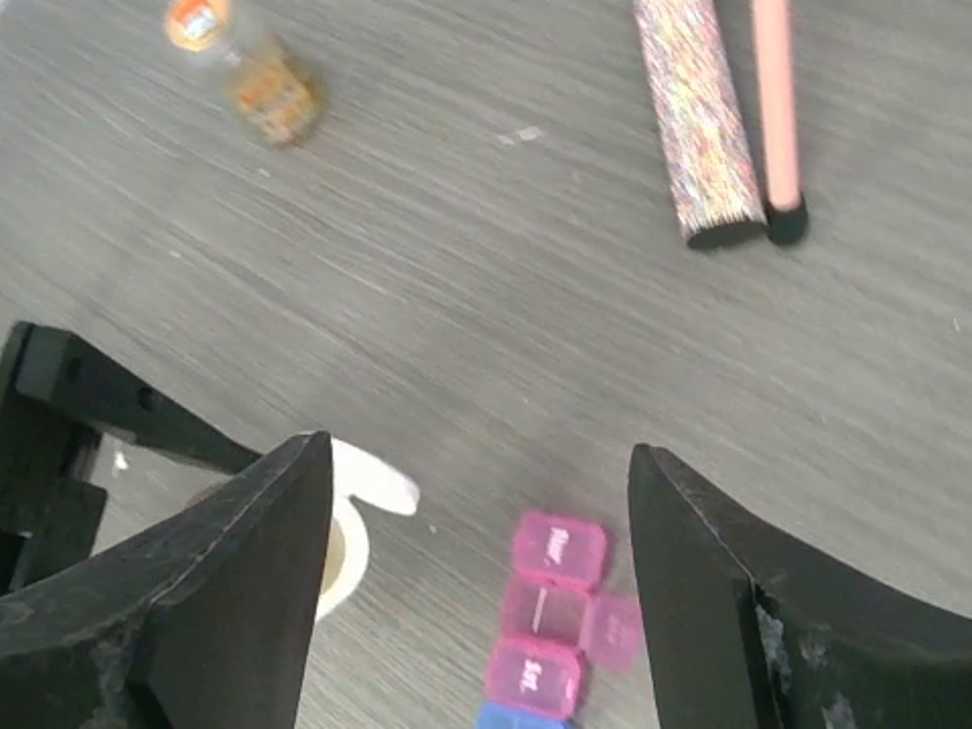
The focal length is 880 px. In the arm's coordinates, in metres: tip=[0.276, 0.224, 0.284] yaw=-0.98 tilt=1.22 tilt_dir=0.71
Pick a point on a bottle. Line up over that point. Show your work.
Bottle: pixel (218, 29)
Spot straight below the gripper: (667, 581)
Gap right in the picture ≈ -0.195 m
Gap up in the picture ≈ 0.266 m
Picture right, in the arm's axes = (cos(yaw), sin(yaw)) = (cos(-0.98), sin(-0.98)) = (0.557, -0.830)
Picture up, in the arm's axes = (-sin(yaw), cos(yaw)) = (0.830, 0.557)
Move = gap right · picture right + gap up · picture up = -0.195 · (0.557, -0.830) + 0.266 · (0.830, 0.557) = (0.112, 0.310) m
New position = tip + move = (0.276, 0.224) + (0.112, 0.310) = (0.388, 0.534) m
Distance to move = √(0.112² + 0.310²) = 0.330 m
Lined up already (within 0.02 m)? 0.330 ≥ 0.02, so no
